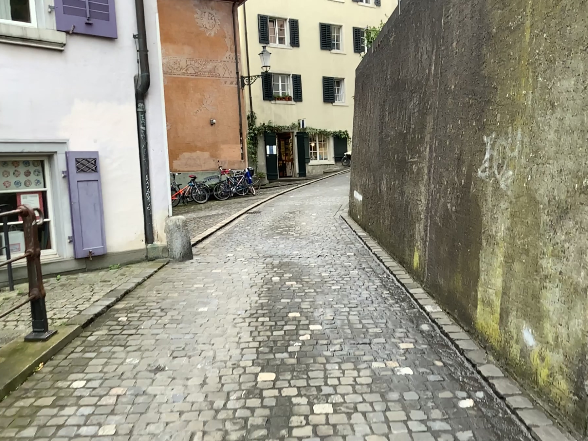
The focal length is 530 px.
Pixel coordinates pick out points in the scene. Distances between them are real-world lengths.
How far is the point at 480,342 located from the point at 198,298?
2.60 metres

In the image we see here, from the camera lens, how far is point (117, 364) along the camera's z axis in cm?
349

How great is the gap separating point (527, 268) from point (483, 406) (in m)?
0.78

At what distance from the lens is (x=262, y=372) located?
11.0 feet

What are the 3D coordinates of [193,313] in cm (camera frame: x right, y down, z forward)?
(-87, 80, 455)

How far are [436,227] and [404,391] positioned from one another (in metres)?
1.87

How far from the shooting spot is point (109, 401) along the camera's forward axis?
298 cm

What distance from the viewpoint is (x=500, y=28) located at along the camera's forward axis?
3380mm

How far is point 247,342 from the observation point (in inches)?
152

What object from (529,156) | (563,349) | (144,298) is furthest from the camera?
(144,298)

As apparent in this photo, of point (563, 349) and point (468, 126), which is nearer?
point (563, 349)

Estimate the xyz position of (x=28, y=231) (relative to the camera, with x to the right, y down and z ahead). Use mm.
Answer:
(-1863, 81, 3702)

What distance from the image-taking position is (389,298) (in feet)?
15.8

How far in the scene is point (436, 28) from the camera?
485 centimetres

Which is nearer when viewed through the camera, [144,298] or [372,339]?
[372,339]

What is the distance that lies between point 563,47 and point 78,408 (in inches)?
125

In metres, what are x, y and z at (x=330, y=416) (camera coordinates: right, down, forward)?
(0.19, 1.03, 2.77)

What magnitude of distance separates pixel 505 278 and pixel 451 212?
109 cm

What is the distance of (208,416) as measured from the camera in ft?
9.19

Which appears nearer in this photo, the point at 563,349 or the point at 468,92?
the point at 563,349

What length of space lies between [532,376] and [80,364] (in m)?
2.77

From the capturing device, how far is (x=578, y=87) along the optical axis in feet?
8.00

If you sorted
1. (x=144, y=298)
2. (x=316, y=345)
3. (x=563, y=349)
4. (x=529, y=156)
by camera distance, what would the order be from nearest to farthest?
1. (x=563, y=349)
2. (x=529, y=156)
3. (x=316, y=345)
4. (x=144, y=298)
